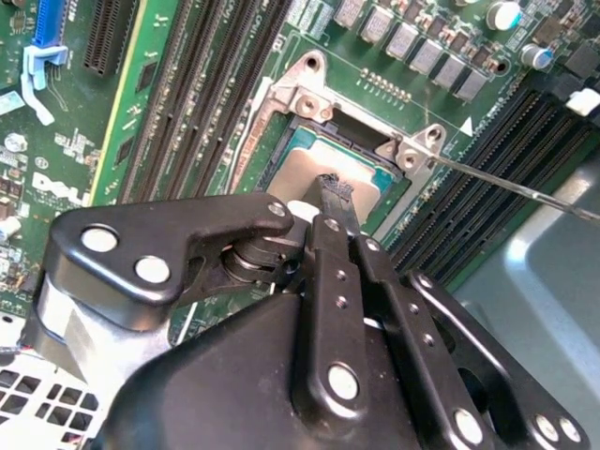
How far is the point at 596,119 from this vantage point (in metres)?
0.126

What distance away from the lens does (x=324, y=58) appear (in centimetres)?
13.3

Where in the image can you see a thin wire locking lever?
(496, 179)

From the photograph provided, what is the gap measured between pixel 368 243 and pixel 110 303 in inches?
3.40

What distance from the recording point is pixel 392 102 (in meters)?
0.141

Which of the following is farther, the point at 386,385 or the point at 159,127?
the point at 159,127

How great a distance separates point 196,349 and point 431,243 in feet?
0.448

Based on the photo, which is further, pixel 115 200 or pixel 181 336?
pixel 181 336

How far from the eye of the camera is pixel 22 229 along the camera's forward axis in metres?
0.172

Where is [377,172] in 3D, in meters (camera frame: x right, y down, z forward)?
(0.032, -0.021, 0.152)

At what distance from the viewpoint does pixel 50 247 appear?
6.5 centimetres

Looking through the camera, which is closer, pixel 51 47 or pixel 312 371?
pixel 312 371

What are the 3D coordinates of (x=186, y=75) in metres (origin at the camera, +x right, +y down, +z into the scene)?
(-0.041, -0.053, 0.134)

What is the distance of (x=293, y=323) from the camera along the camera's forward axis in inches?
3.07

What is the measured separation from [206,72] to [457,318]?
0.384ft

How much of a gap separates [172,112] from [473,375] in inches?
5.22

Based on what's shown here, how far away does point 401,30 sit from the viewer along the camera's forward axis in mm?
122

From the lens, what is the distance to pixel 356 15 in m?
0.120
